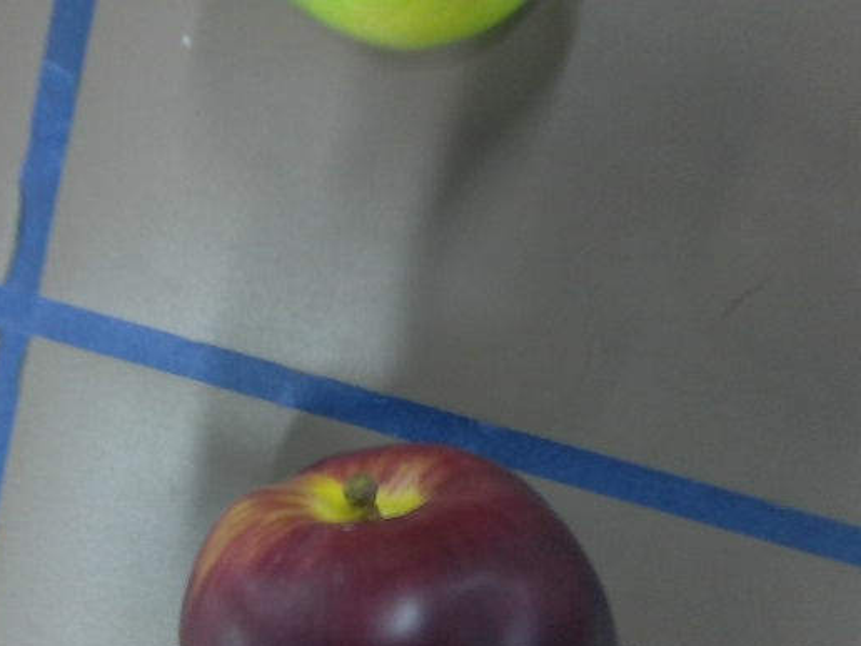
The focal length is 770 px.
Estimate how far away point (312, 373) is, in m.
0.191
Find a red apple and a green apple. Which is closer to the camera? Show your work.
Red apple: at (396, 633), depth ≈ 12.9 cm
Green apple: at (402, 34), depth ≈ 16.2 cm
Comparison: 12.9 < 16.2
Closer to the camera: red apple
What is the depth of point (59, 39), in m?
0.179
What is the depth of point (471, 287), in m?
0.185
